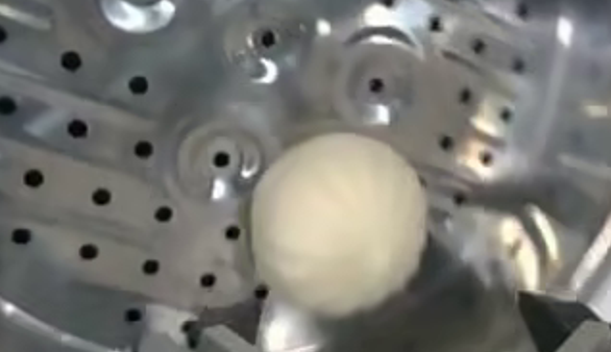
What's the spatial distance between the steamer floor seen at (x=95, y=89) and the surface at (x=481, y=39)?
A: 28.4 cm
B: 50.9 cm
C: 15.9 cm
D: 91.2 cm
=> C
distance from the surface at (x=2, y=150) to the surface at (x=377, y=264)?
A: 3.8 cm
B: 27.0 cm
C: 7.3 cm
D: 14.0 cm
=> D
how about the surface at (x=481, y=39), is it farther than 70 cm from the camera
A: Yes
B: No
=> B
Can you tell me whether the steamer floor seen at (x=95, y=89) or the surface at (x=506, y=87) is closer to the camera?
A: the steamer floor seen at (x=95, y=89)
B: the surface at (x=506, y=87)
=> A
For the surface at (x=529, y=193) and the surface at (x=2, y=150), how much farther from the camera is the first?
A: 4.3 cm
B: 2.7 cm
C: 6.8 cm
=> A
